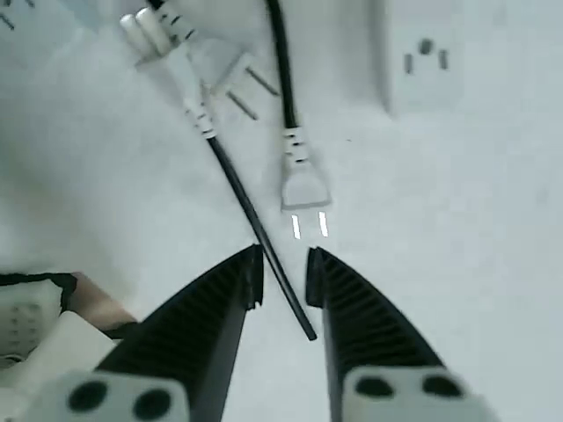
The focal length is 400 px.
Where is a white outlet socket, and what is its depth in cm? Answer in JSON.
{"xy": [417, 34], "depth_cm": 13.8}
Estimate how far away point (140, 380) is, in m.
0.075
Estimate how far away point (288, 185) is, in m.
0.182
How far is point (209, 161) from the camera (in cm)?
18.0
